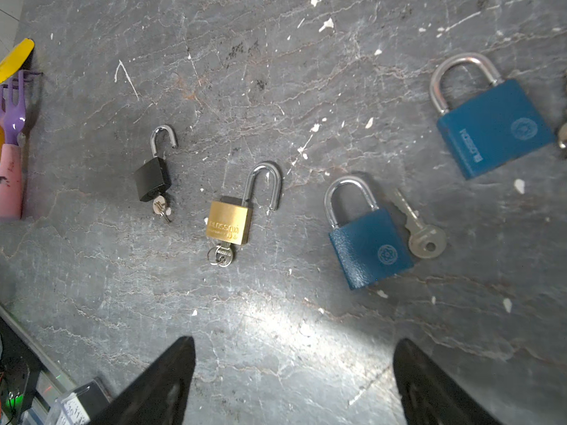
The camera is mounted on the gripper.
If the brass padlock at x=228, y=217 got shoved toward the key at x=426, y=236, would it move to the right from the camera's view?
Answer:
yes
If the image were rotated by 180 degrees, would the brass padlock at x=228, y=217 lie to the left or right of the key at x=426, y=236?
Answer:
right
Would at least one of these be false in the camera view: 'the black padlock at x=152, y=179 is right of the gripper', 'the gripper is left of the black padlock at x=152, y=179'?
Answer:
yes
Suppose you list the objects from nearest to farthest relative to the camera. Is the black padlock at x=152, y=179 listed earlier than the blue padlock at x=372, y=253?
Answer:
no
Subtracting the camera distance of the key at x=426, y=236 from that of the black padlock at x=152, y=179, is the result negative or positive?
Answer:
positive
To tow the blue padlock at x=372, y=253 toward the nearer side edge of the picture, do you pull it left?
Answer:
no
